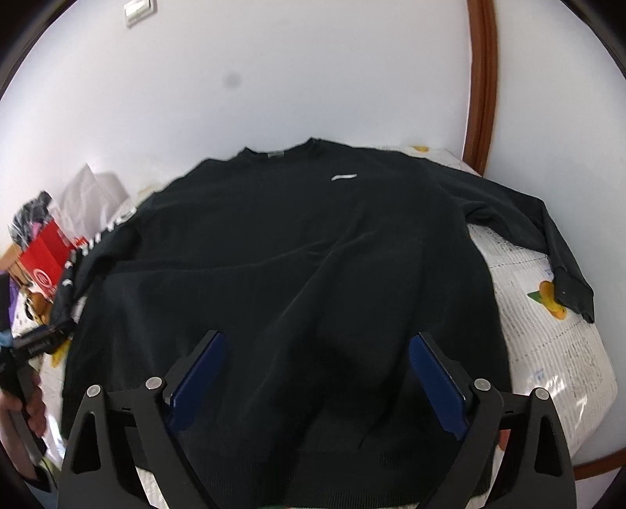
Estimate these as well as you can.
**Question:** How far apart are pixel (303,181) and pixel (373,288) in real space, point to point?
(a) 10.5 inches (b) 18.1 inches (c) 6.1 inches (d) 31.4 inches
**Answer:** (a) 10.5 inches

**Question:** Taking depth into account, what's the distance between pixel (257,98) and pixel (138,255)?
(a) 8.5 inches (b) 75.2 inches (c) 17.6 inches (d) 36.3 inches
**Answer:** (c) 17.6 inches

**Question:** Find which of pixel (303,181) and pixel (373,288) lies farther from the camera.
(a) pixel (303,181) (b) pixel (373,288)
**Answer:** (a) pixel (303,181)

**Question:** I want to know how far pixel (132,119) is from the camera.
(a) 7.7 inches (b) 16.9 inches
**Answer:** (b) 16.9 inches

**Question:** How far into the scene is pixel (219,320), counting from the camera?
(a) 1.9 inches (b) 4.1 inches (c) 8.8 inches
**Answer:** (c) 8.8 inches

**Question:** Has pixel (138,255) got more than 20 inches of space between it and the camera?
(a) No (b) Yes
**Answer:** (a) No

